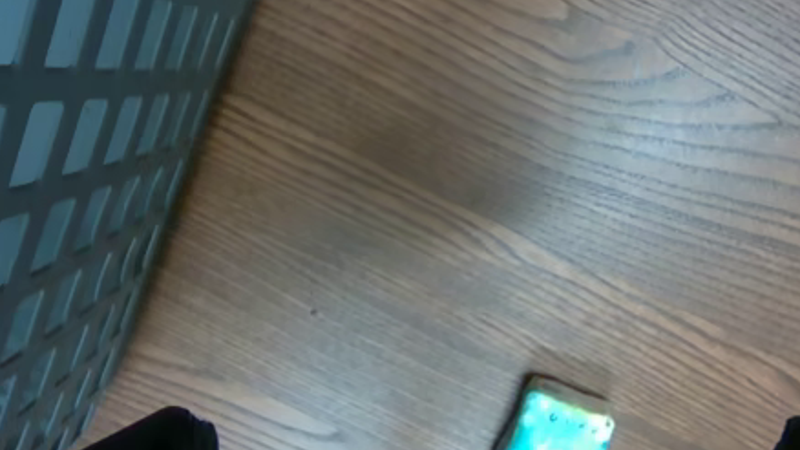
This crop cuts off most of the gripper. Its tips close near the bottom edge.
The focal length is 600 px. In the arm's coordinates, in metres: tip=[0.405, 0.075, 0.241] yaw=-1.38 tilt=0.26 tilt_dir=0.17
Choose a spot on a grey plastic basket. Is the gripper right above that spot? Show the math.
Grey plastic basket: at (77, 2)
Going straight down, the gripper lands at: (485, 208)
Error right in the picture ~ -0.112 m
Error up in the picture ~ 0.080 m
Picture right, in the arm's axes = (cos(yaw), sin(yaw)) = (cos(-1.38), sin(-1.38)) = (0.190, -0.982)
Picture up, in the arm's axes = (-sin(yaw), cos(yaw)) = (0.982, 0.190)
Move = error right * picture right + error up * picture up = -0.112 * (0.190, -0.982) + 0.080 * (0.982, 0.190) = (0.057, 0.125) m
New position = tip + move = (0.405, 0.075) + (0.057, 0.125) = (0.462, 0.200) m
Length of the move = sqrt(0.057**2 + 0.125**2) = 0.137 m
Lined up (within 0.02 m)? 0.137 >= 0.02, so no
